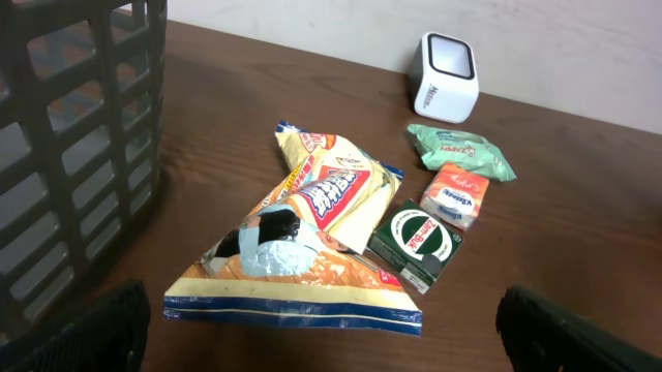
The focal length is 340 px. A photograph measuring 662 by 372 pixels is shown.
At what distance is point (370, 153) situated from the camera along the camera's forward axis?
0.399m

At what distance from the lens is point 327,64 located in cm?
54.8

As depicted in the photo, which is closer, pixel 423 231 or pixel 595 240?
pixel 423 231

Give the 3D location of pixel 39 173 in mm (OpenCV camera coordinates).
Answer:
(-111, -5, 126)

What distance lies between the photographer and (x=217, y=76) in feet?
1.441

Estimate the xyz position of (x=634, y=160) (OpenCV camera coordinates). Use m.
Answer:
(0.521, -0.045, 0.574)

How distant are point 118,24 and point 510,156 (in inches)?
18.86

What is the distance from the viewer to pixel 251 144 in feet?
1.174

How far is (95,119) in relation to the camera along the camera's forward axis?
0.144 m

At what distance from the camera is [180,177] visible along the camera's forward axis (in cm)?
30.1

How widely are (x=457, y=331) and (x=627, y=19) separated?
60.2 centimetres

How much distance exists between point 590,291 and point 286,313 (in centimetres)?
31.6

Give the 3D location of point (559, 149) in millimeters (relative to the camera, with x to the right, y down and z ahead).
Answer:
(360, -60, 531)

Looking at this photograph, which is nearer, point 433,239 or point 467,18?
point 433,239

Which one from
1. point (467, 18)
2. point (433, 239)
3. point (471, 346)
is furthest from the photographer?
point (467, 18)

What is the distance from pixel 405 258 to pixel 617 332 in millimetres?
210

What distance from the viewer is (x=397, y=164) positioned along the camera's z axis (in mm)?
396

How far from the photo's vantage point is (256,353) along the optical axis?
0.213m

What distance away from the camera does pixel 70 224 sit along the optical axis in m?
0.157

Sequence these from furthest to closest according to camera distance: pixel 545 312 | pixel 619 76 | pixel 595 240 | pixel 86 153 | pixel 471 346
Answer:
1. pixel 619 76
2. pixel 595 240
3. pixel 471 346
4. pixel 86 153
5. pixel 545 312

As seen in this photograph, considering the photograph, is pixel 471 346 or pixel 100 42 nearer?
pixel 100 42

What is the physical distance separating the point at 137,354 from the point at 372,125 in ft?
1.296
